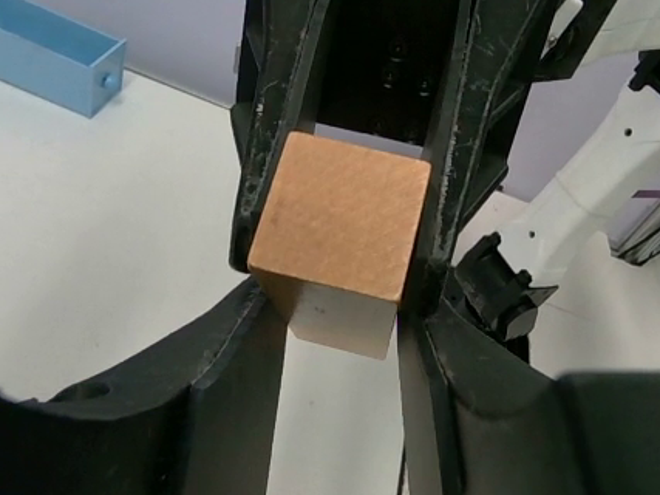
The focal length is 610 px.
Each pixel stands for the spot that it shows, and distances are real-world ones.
Operator: Give an estimate of the distance between the spot at pixel (357, 64) and the spot at pixel (207, 370). Tell me briefly.
Robot: The distance is about 9.5 centimeters.
Operator: Is distance camera to the spot at pixel (207, 370) smaller than 6 centimeters? Answer yes or no.
Robot: No.
Operator: From the camera, how far is the spot at pixel (659, 491)? Tell me briefly.
Robot: Estimated at 3.0 centimeters.
Operator: Say the depth of the spot at pixel (405, 183). Tell me briefly.
Robot: Approximately 9.6 centimeters.
Operator: depth check: the spot at pixel (470, 101) vs the spot at pixel (357, 64), which is farther
Tell me briefly.
Robot: Looks like the spot at pixel (357, 64).
Operator: Less than 20 centimeters from the camera: is that where the spot at pixel (328, 271) is? Answer yes or no.
Robot: Yes.
Operator: How far apart, point to point, are the spot at pixel (659, 491) and the spot at pixel (405, 183)? Tell me briefly.
Robot: About 7.0 centimeters apart.
Operator: Let me know the depth of the spot at pixel (36, 107). Tell me briefly.
Robot: Roughly 70.7 centimeters.
